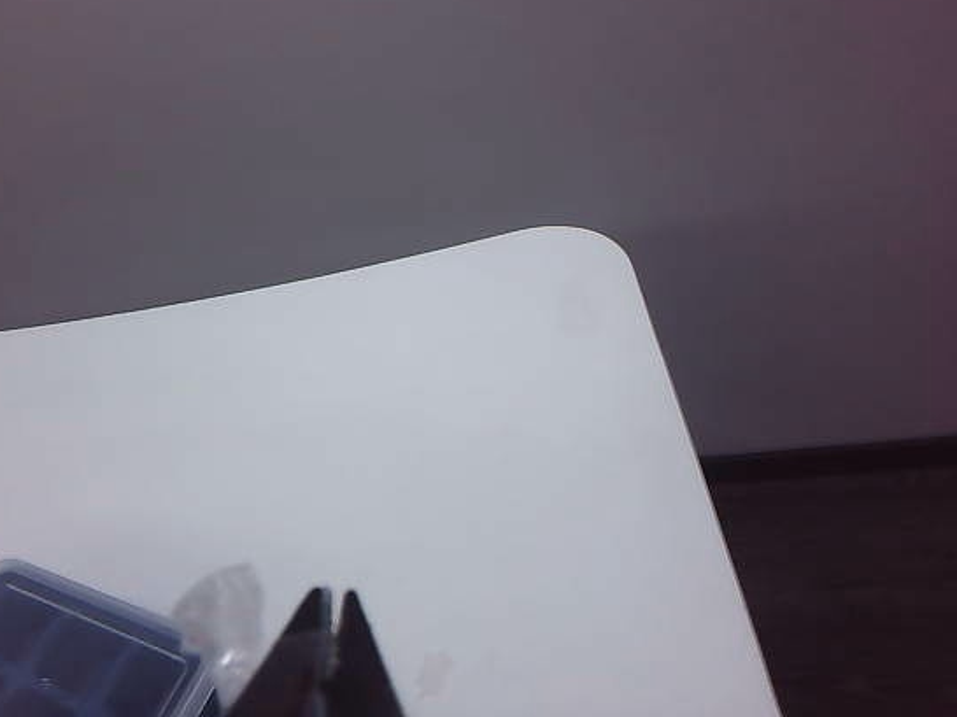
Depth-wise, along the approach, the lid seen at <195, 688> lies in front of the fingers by 9.3 cm.
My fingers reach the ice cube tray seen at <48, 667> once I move 11.9 cm to the left, 17.6 cm down and 10.6 cm forward.
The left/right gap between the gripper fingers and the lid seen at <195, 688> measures 6.2 cm to the left.
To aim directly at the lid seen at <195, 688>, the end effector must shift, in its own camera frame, down.
